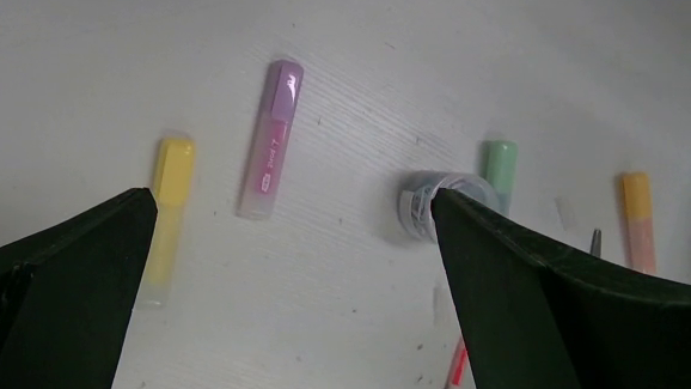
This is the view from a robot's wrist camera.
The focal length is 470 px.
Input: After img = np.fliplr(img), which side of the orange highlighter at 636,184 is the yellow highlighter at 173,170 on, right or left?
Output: Right
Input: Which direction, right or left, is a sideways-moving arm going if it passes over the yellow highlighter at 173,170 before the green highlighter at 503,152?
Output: Right
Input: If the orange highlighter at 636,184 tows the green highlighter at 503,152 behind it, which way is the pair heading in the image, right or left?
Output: Right
